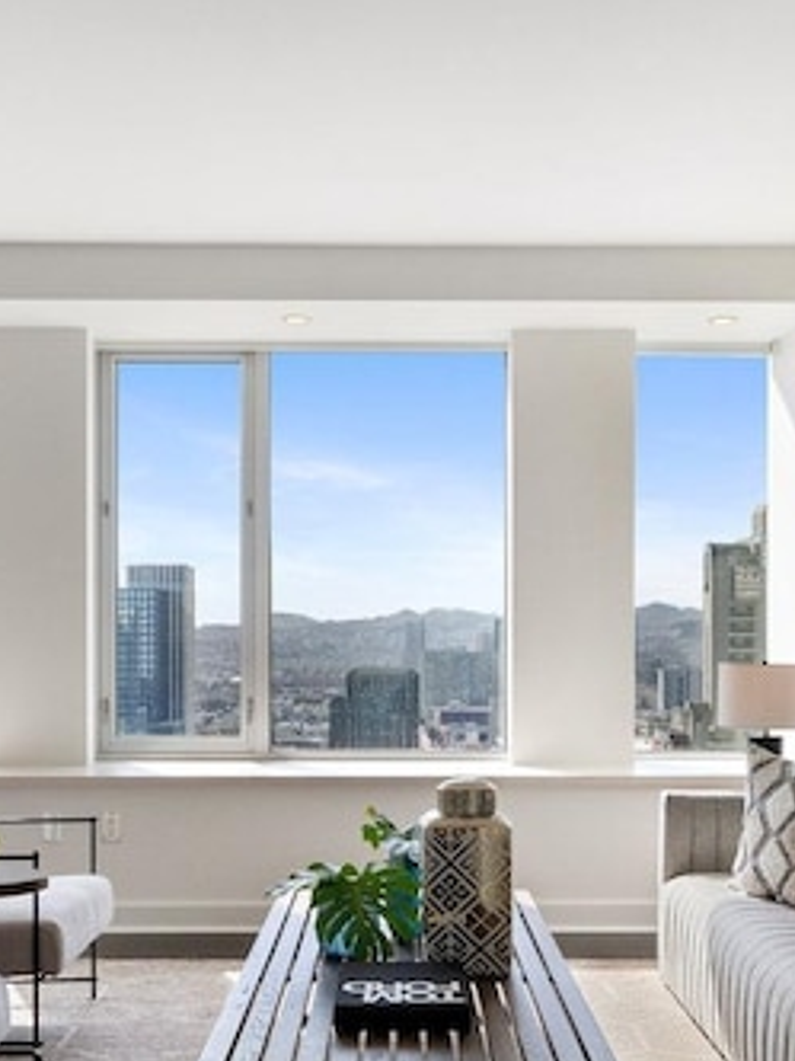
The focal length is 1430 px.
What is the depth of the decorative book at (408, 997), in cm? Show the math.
Edge pixels: (331, 997), (473, 997)
Real size ≈ 30.9 cm
Size in pixels = 473 - 331 = 142 px
Depth = focal length × real size / size in pixels = 1430 × 30.9 / 142 = 311.2 cm
